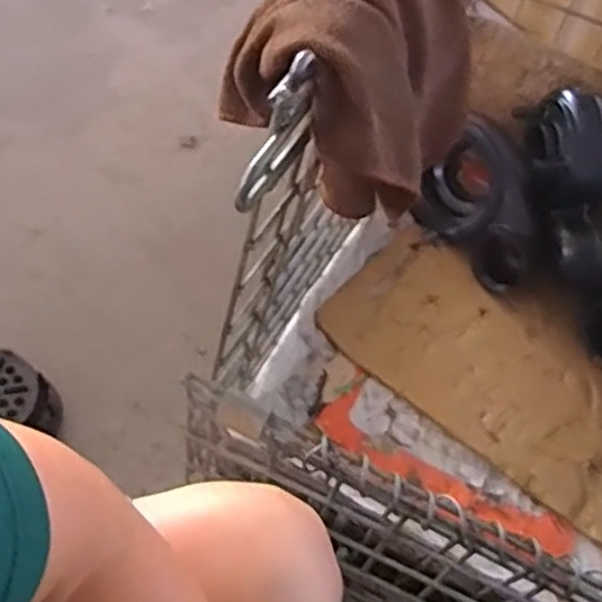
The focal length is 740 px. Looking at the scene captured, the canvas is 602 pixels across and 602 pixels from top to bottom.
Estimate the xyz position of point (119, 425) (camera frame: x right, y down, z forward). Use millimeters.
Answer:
(-231, 159, 931)

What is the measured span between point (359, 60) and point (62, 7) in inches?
48.35

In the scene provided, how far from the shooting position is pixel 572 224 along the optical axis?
2.824ft

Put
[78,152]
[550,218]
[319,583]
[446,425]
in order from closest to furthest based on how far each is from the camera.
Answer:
[319,583], [446,425], [550,218], [78,152]

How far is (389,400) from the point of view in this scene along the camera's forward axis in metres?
0.803

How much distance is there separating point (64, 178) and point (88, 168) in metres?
0.042

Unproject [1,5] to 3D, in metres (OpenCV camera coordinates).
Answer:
(-0.557, -0.550, 1.376)

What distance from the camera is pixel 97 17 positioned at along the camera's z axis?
1367mm

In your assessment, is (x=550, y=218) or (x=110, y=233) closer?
(x=550, y=218)

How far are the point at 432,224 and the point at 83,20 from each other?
32.35 inches

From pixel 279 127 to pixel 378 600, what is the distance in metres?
0.494

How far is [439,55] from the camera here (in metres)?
0.407

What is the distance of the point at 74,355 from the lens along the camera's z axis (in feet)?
3.270

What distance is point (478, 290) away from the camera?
88.9 centimetres

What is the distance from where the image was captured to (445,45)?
1.326 ft

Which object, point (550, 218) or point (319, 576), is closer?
point (319, 576)

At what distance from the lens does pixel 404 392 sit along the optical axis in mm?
808

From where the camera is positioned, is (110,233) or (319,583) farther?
(110,233)

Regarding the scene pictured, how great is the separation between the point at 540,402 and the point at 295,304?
29.2cm

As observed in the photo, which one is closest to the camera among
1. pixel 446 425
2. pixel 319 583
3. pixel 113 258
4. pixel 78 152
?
pixel 319 583

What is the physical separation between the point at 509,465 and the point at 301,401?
8.83 inches

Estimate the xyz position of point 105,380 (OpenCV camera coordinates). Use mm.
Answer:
(-261, 107, 976)

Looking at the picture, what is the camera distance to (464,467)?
2.523 feet
